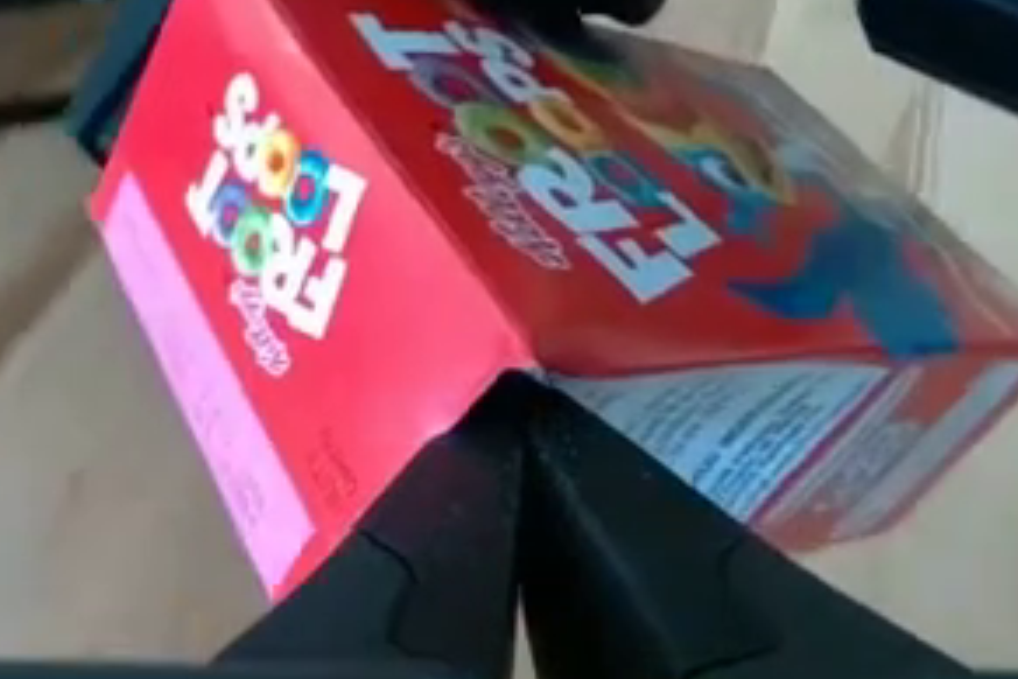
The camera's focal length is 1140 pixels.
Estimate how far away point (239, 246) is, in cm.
12.8
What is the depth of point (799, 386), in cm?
12.1
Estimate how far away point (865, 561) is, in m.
0.220
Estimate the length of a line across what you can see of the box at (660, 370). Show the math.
True size ≈ 12.0 cm
Endpoints: (100, 224), (963, 449)
Size in the image = √((963 − 100)² + (449 − 224)²) = 892 px
